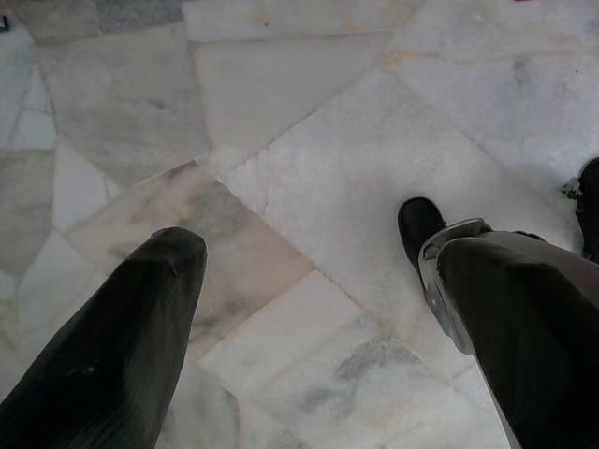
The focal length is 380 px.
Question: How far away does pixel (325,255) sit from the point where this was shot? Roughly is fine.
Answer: Around 65 cm.

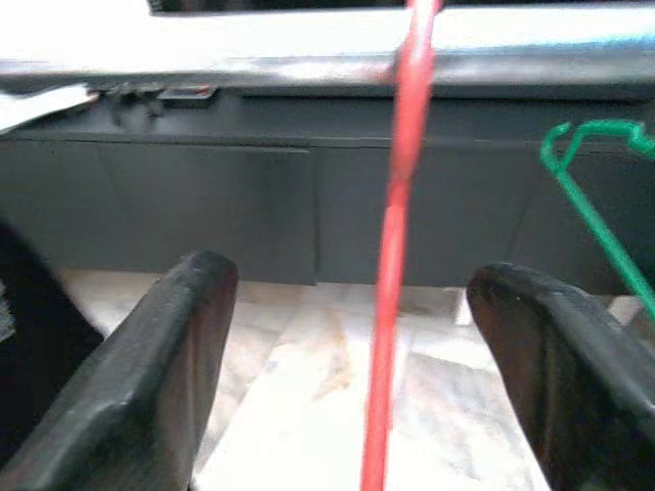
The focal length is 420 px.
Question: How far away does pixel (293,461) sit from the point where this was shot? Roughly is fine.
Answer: Around 83 cm.

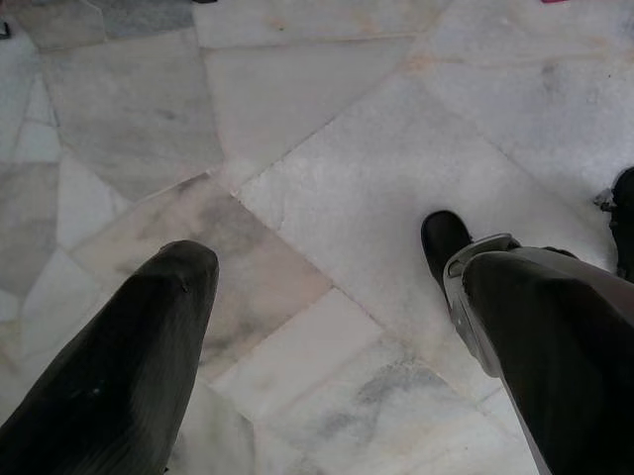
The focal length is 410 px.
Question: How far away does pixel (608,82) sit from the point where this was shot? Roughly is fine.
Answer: Around 56 cm.

